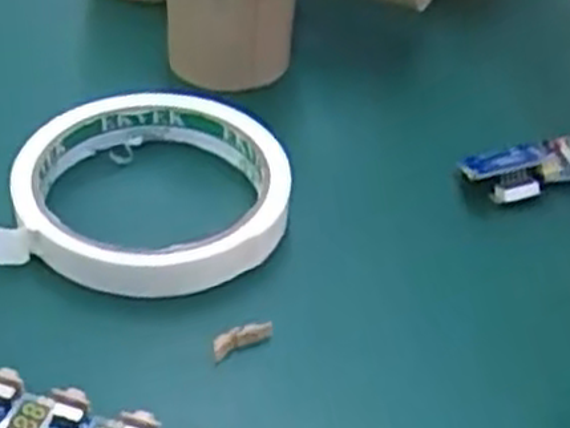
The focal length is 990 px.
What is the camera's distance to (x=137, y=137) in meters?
0.374

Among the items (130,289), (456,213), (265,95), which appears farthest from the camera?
(265,95)

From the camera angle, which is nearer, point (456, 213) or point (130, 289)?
point (130, 289)

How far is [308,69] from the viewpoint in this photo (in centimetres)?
41.9

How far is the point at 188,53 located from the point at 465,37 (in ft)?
0.412

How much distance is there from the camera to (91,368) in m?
0.318

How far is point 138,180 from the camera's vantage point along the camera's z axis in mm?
368

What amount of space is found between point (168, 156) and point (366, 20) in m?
0.114

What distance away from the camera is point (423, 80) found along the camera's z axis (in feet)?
1.392

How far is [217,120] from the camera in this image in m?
0.364

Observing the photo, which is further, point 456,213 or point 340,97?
point 340,97

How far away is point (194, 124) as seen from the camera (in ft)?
1.211

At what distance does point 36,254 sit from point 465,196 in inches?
6.02

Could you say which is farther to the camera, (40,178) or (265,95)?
(265,95)

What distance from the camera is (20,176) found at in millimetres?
336

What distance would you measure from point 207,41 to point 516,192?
5.29 inches

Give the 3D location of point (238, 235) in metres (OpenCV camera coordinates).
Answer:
(-0.015, 0.007, 0.317)

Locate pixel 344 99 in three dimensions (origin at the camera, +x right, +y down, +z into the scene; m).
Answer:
(0.023, -0.046, 0.407)

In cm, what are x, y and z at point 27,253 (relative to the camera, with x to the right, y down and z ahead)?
(-8.5, 1.3, 32.0)

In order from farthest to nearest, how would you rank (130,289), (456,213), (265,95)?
(265,95), (456,213), (130,289)

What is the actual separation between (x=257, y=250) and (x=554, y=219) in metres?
0.108

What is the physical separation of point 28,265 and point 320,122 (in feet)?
0.445

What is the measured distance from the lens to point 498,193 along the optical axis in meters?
0.359
